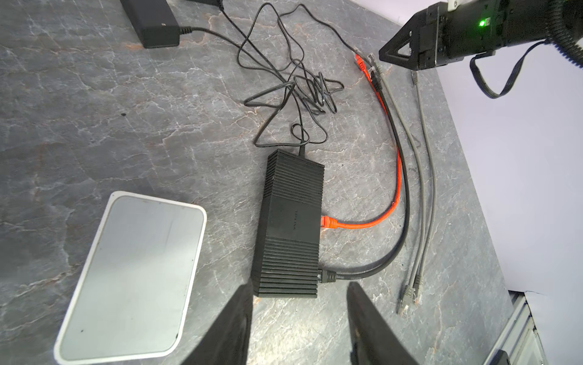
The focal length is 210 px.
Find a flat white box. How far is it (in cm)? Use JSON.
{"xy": [132, 277], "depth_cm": 15.0}
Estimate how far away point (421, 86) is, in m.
0.511
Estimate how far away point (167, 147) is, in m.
0.198
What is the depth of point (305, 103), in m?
0.297
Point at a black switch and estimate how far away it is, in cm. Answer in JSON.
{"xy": [291, 221], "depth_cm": 21.8}
